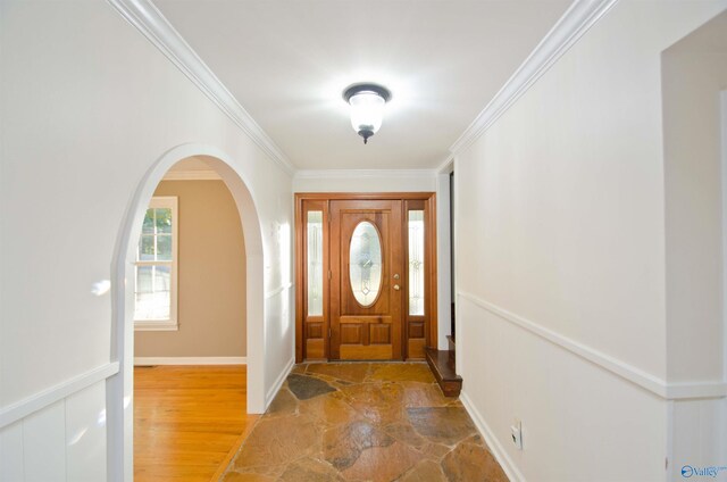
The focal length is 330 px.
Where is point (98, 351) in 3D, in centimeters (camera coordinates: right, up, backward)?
(-94, -39, -118)

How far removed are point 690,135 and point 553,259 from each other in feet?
2.33

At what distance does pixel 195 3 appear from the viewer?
132cm

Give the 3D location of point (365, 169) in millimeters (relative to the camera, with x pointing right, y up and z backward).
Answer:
(21, 875, -4105)

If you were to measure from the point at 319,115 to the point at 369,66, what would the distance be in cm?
74

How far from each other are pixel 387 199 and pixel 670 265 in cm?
329

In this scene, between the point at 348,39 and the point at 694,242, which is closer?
the point at 694,242

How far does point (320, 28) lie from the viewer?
1.48 metres

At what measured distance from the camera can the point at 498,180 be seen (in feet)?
7.47

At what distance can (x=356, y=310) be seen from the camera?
4.21m

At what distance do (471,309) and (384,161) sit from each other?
6.15 feet

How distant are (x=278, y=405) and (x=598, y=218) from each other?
9.40 feet

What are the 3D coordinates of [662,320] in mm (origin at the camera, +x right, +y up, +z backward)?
(915, -241, -1019)

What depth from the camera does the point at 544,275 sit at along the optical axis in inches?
65.8

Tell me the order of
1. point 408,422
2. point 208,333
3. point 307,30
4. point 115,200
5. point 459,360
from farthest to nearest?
point 208,333 → point 459,360 → point 408,422 → point 307,30 → point 115,200

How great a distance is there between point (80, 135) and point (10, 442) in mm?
899

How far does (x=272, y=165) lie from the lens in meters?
3.29

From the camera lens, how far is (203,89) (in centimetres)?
185

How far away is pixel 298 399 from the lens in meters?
3.13

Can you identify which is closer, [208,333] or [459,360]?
[459,360]

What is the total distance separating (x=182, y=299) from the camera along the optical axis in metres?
4.12

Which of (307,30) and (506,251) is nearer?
(307,30)

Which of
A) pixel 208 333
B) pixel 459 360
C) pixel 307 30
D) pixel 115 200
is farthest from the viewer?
pixel 208 333
